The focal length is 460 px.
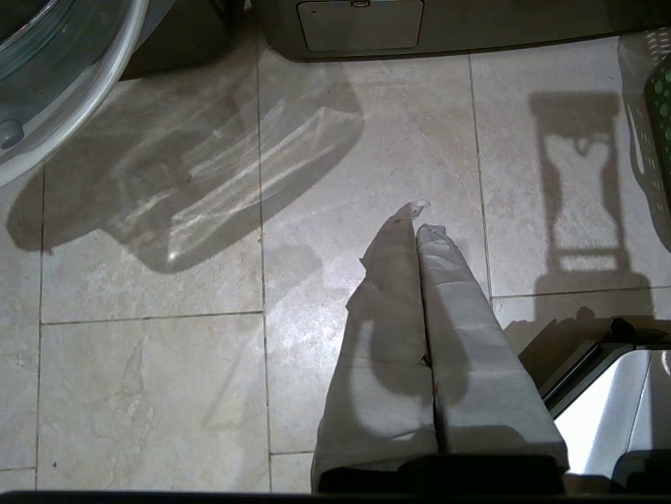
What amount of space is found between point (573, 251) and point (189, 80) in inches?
25.80

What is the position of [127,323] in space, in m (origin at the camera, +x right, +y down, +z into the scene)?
(-0.308, 0.107, 0.699)

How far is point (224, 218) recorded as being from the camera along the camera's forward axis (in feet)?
2.32

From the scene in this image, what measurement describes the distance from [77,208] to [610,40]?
881 mm

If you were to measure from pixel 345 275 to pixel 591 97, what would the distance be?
0.48 m

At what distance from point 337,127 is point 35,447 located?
65.1 cm

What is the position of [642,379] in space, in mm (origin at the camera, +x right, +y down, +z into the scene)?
(282, 117, 390)

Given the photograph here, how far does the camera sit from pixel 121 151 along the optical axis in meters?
0.73

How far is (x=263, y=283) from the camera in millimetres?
690

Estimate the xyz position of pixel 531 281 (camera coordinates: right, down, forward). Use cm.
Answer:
(29.5, 4.3, 65.8)

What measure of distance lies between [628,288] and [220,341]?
0.62 m

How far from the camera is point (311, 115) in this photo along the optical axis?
0.72 metres

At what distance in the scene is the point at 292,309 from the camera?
2.236ft

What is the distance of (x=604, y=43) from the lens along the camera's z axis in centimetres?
69.3

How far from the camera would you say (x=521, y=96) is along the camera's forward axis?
695mm

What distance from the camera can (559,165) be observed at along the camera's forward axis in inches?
26.61

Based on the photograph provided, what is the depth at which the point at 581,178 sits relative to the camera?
0.67 m

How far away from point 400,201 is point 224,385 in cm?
38.1
